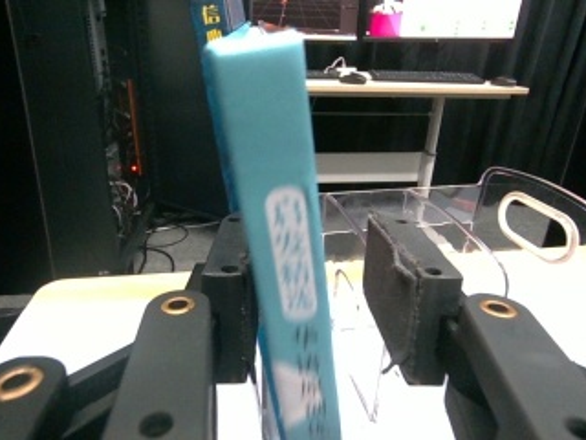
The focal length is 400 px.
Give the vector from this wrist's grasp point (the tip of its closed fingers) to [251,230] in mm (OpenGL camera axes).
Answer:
(-11, 6, 48)

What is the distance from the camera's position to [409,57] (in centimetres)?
193.0

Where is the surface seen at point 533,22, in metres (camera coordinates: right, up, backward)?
(1.213, 0.994, -2.049)

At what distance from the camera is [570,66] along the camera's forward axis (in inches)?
85.12

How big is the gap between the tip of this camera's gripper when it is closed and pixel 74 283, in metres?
0.419

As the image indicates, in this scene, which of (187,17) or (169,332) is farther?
(187,17)

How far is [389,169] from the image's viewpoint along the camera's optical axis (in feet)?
6.598

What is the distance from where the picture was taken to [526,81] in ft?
7.099

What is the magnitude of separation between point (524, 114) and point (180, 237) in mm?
1967

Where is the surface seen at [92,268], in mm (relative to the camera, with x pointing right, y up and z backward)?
(-771, -187, -1489)

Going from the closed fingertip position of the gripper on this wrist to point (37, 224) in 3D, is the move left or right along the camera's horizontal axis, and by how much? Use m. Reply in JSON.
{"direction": "left", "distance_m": 0.765}

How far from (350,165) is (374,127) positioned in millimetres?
228

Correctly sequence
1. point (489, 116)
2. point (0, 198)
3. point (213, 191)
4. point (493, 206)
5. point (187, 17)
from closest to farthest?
point (493, 206)
point (0, 198)
point (187, 17)
point (213, 191)
point (489, 116)

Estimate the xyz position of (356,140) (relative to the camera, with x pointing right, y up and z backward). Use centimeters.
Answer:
(31.2, 39.7, -200.0)

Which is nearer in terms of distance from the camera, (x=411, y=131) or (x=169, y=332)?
(x=169, y=332)

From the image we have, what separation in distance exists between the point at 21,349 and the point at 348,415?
28.7cm

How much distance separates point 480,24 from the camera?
1.702 m

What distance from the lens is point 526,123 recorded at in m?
2.263

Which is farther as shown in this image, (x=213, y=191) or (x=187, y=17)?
(x=213, y=191)

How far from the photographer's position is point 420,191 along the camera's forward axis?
14.56 inches

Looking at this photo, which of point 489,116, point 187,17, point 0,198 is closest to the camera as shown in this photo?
point 0,198

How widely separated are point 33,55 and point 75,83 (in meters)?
0.130

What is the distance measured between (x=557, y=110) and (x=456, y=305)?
8.809 feet

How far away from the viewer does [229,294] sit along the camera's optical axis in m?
0.074

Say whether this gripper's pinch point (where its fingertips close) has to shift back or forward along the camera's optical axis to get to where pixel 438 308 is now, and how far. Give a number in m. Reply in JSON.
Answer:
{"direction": "back", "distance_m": 0.037}

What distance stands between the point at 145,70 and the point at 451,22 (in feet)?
4.367

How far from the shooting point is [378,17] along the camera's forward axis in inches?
66.31
